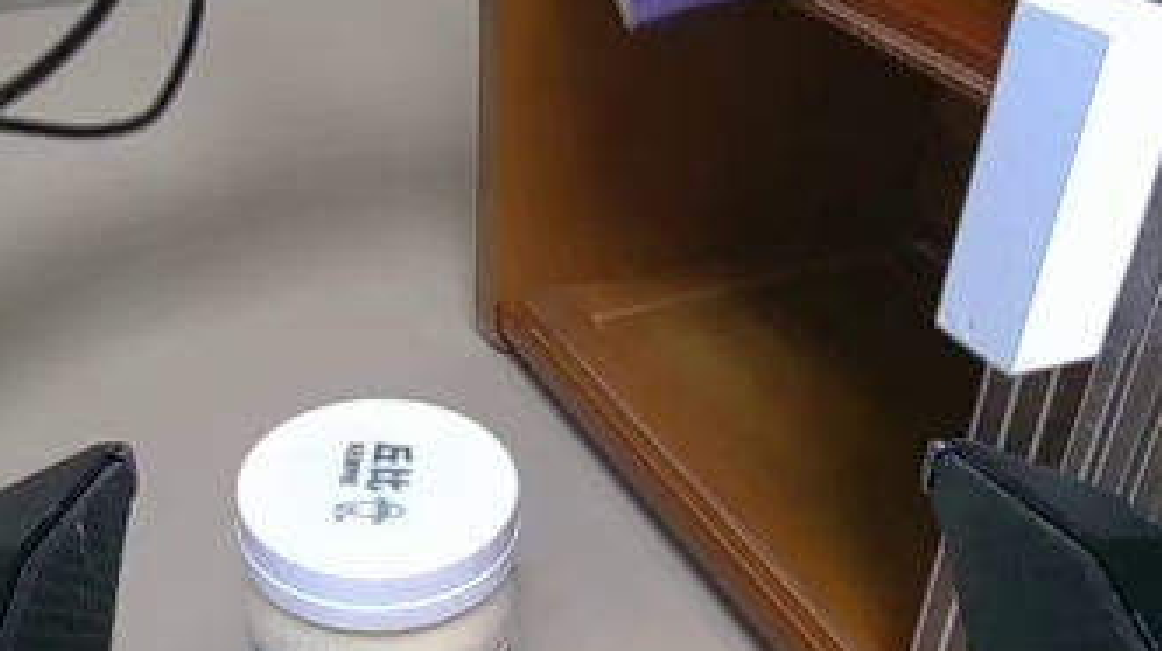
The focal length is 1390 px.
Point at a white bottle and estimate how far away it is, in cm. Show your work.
Location: (379, 509)
Edges: (251, 577), (513, 569)
Apparent size = sqrt((513 - 251)^2 + (577 - 569)^2) = 262 px
Real size: about 4.8 cm
Distance from the camera = focal length * real size / apparent size = 1390 * 4.8 / 262 = 25.5 cm
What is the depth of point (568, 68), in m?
0.398
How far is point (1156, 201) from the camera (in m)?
0.210
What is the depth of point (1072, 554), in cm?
8.9
